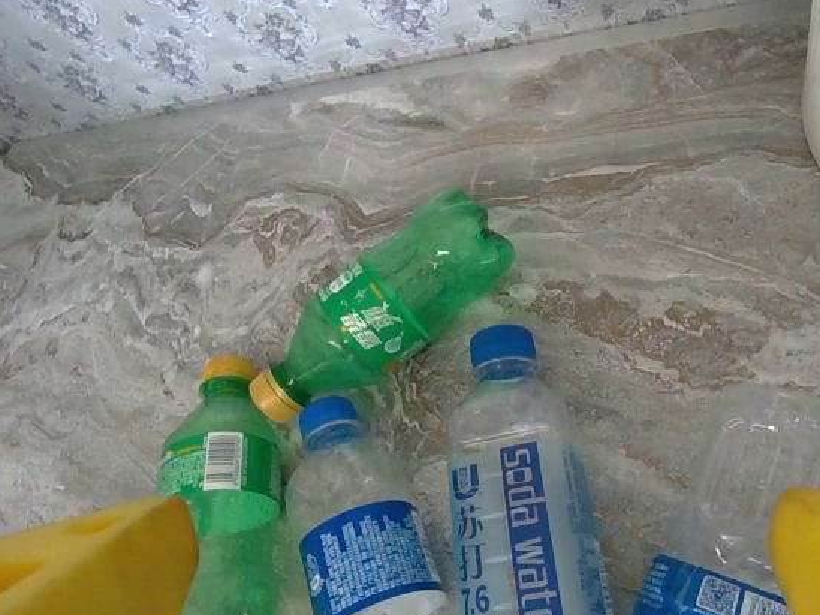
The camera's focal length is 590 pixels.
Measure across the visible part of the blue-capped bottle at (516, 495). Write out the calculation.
True span ≈ 5.6 cm
Opposite edges: (451, 504), (586, 487)
Span in pixels = √((586 - 451)² + (504 - 487)²) = 136 px
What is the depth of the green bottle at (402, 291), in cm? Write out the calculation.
True span ≈ 15.4 cm
Opposite edges: (261, 407), (486, 224)
Span in pixels = √((486 - 261)² + (407 - 224)²) = 290 px
Distance = focal length · true span / span in pixels = 590 · 15.4 / 290 = 31.3 cm
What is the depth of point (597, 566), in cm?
22.5
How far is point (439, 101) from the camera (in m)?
0.435
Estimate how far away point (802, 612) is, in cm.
8.6
